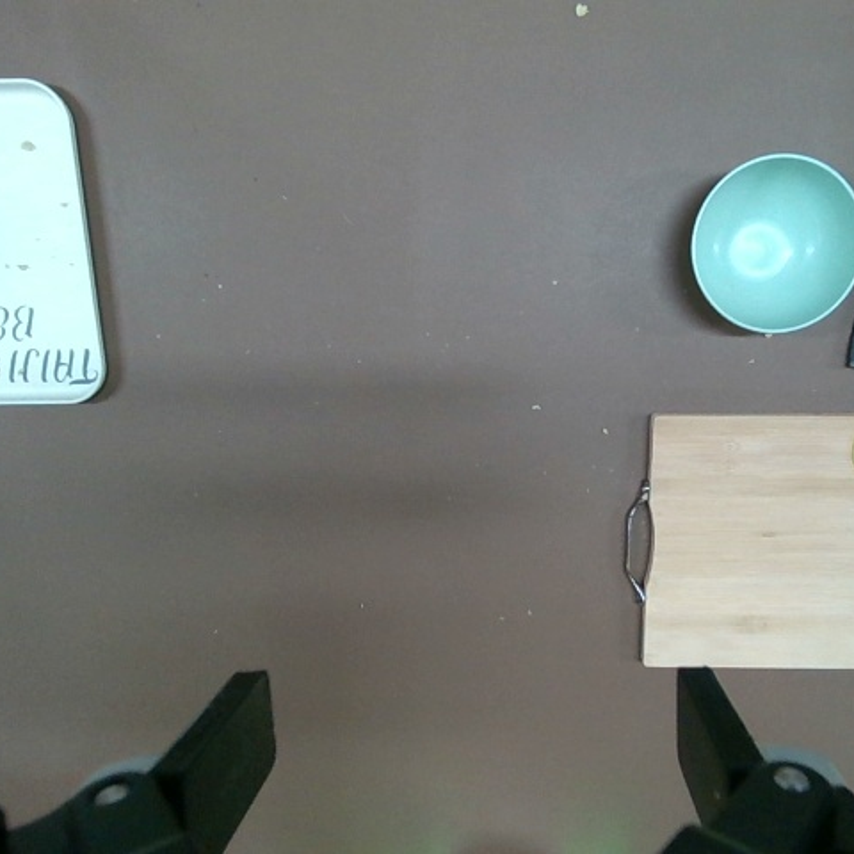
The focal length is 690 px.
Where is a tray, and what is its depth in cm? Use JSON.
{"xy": [22, 232], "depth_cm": 58.3}
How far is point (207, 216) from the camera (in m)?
0.579
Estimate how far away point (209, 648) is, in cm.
65.4
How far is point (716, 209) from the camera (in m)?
0.541
